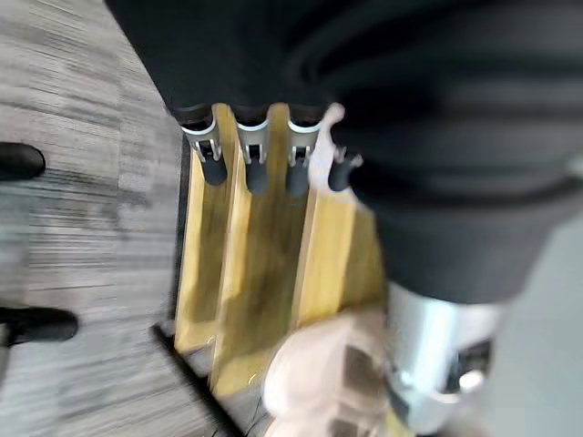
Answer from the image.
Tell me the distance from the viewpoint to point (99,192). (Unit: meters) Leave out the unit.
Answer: 0.609
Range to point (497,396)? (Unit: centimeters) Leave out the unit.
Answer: 41.6
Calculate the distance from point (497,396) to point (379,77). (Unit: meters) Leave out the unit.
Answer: 0.509
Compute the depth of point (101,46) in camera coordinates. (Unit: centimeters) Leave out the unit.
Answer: 57.0
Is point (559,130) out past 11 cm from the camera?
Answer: nope
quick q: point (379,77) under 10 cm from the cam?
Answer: yep
